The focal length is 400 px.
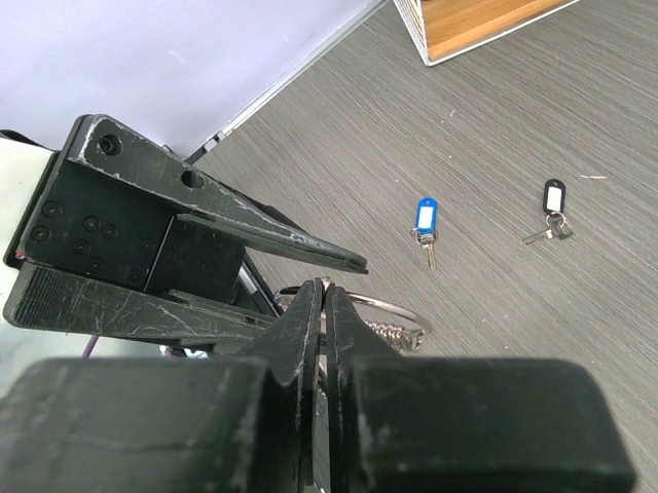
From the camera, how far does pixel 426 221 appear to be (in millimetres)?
480

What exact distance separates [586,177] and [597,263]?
0.331 ft

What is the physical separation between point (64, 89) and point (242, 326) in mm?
563

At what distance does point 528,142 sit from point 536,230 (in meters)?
0.115

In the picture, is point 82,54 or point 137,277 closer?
point 137,277

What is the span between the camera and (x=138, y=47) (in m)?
0.561

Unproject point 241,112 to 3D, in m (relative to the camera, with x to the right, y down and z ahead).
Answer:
(-0.155, -0.231, 0.694)

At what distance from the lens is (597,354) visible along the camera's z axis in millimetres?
379

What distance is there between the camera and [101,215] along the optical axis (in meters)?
0.162

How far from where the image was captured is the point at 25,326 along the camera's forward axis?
0.138 m

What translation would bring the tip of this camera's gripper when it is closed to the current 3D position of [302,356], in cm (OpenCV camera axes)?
(-0.3, 0.5, -6.8)

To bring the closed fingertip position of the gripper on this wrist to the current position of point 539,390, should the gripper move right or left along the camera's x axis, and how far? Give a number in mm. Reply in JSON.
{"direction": "right", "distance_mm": 20}

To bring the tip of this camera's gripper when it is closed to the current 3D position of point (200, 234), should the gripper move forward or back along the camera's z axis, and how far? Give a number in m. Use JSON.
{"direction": "forward", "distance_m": 0.050}

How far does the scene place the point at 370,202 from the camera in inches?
20.46

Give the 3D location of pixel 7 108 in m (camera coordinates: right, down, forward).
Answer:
(-0.427, -0.182, 0.527)

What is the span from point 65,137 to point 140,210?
0.541 m

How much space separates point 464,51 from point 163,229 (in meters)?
0.525

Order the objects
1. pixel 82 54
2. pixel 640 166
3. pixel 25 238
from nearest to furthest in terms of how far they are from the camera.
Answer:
pixel 25 238 < pixel 640 166 < pixel 82 54

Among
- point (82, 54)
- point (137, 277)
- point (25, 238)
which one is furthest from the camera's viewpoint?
point (82, 54)

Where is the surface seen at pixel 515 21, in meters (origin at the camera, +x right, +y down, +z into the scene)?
(0.249, -0.303, 0.535)

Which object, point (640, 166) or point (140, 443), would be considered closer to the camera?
point (140, 443)

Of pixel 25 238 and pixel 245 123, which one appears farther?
pixel 245 123

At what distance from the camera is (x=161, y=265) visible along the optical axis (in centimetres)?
18.4

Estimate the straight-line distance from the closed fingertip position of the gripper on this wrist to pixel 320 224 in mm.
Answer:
387

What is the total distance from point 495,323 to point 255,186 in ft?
1.220

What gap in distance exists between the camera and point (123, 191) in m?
0.164

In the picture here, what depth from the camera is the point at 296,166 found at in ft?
1.905
